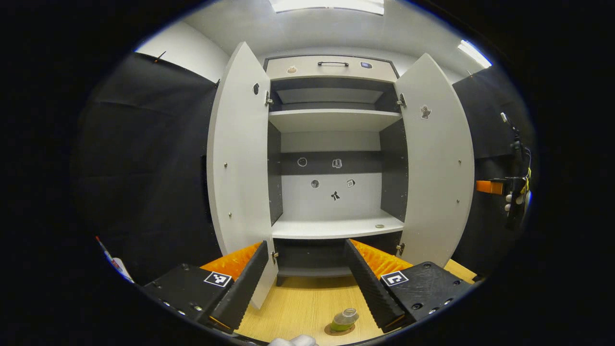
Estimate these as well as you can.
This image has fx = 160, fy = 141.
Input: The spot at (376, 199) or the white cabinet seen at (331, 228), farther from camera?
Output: the spot at (376, 199)
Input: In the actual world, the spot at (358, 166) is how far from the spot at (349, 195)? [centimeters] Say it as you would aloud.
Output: sixteen centimetres
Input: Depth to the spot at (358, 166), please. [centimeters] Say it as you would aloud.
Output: sixty-six centimetres
